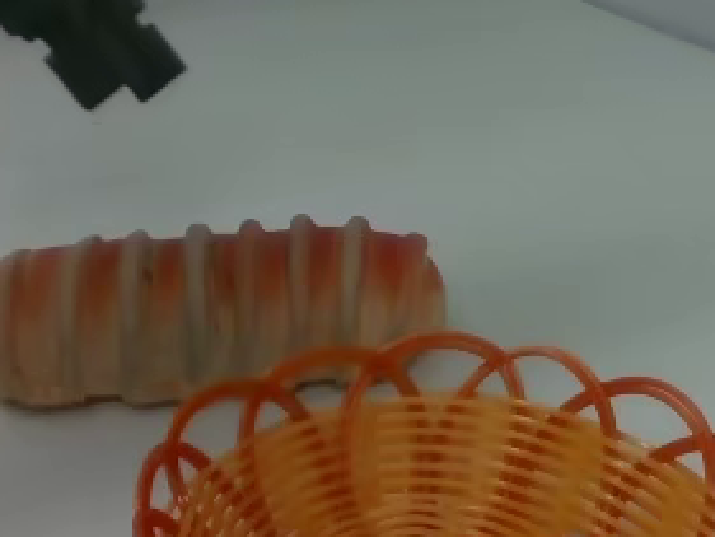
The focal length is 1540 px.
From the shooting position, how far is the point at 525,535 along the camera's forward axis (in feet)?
1.168

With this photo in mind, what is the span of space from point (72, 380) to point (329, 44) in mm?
383

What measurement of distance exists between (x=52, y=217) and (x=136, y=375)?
0.168 m

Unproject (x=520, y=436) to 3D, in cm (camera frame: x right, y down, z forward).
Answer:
(3.9, 4.0, 36.8)

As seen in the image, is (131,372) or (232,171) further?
(232,171)

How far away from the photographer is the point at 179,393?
1.466ft

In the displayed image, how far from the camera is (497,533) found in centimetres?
35.9

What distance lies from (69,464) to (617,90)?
361 mm

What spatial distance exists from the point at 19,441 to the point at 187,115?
0.920 ft

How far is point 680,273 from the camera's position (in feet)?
1.697

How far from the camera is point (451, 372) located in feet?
1.511

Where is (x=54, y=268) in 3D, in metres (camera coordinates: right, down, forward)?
(-0.087, 0.000, 0.450)

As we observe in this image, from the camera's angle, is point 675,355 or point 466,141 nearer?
point 675,355

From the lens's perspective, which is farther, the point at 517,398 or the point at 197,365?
the point at 197,365

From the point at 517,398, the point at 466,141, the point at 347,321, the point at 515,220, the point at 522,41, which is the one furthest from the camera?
the point at 522,41

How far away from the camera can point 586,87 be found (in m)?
0.704

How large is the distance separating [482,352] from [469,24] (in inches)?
17.84

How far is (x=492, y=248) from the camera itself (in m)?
0.544

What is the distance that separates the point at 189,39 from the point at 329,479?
478 millimetres

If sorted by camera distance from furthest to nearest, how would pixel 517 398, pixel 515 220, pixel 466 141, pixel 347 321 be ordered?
pixel 466 141 > pixel 515 220 > pixel 347 321 > pixel 517 398

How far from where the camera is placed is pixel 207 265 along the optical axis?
447 mm

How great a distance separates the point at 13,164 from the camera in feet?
2.134

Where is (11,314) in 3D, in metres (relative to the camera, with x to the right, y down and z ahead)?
(-0.097, 0.013, 0.441)
